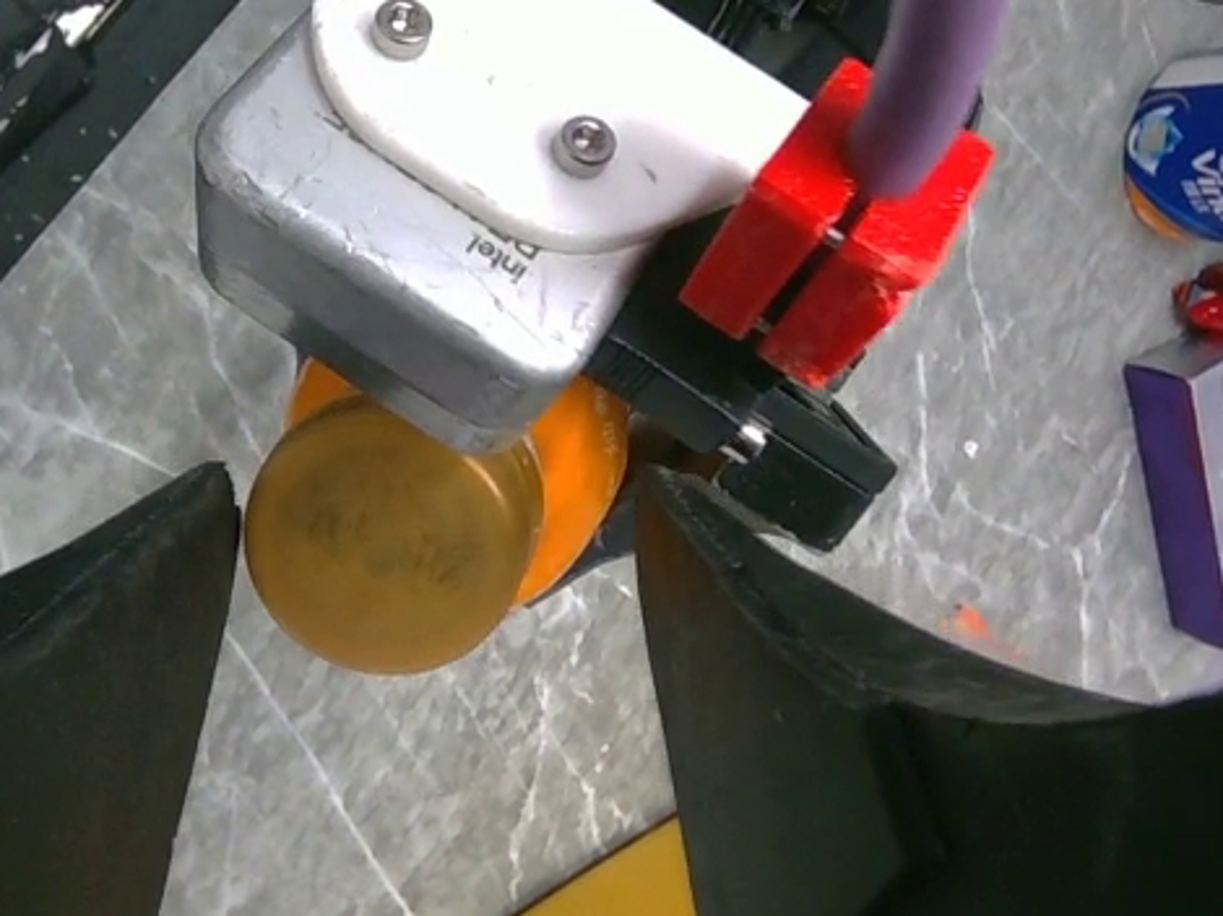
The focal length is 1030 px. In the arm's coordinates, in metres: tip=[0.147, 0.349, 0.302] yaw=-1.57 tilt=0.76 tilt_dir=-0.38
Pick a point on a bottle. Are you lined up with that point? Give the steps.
Bottle: at (391, 545)
Where the gripper would land if lowered vertically: (430, 490)
Error right in the picture ≈ -0.009 m
Error up in the picture ≈ -0.004 m
Picture right, in the arm's axes = (cos(yaw), sin(yaw)) = (cos(-1.57), sin(-1.57)) = (0.001, -1.000)
Picture up, in the arm's axes = (-sin(yaw), cos(yaw)) = (1.000, 0.001)
Move = error right × picture right + error up × picture up = -0.009 × (0.001, -1.000) + (-0.004) × (1.000, 0.001) = (-0.004, 0.009) m
Target = tip + move = (0.147, 0.349) + (-0.004, 0.009) = (0.143, 0.358) m
Length of the move = √((-0.004)² + 0.009²) = 0.010 m
Lined up (within 0.02 m)? 0.010 < 0.02, so yes
